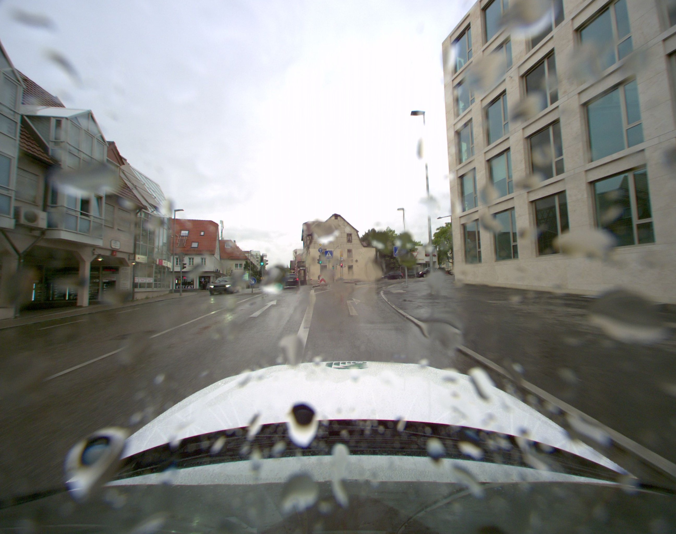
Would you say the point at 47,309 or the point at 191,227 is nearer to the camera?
the point at 47,309

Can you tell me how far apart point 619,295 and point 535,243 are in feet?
14.5

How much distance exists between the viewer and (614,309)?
26.7ft

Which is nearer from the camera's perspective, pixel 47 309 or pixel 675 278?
pixel 675 278

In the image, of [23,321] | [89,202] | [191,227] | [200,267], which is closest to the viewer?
[23,321]

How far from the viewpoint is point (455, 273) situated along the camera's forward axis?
790 inches

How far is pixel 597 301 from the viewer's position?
967 cm

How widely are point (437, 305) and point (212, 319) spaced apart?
775 cm

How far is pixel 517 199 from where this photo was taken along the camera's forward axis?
49.4 ft

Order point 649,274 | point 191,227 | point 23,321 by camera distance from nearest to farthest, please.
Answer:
point 23,321 → point 649,274 → point 191,227

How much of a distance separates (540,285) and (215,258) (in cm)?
4398

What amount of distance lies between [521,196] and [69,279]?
1264 inches

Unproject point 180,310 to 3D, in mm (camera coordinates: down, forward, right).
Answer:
(1833, 10539, -6777)

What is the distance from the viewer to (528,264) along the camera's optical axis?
14.4 meters

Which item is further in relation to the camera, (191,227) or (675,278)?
(191,227)

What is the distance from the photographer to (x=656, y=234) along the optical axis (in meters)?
9.59

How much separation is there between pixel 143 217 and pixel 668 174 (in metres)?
27.5

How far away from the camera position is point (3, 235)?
952 cm

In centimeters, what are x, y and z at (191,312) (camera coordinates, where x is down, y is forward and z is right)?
(175, 962, -575)

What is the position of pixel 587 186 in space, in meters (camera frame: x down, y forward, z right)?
(-3.65, 11.78, 11.43)

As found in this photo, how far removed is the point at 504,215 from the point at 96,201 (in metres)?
23.6

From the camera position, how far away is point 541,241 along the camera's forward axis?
46.0 feet

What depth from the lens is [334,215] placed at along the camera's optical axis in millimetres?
48125
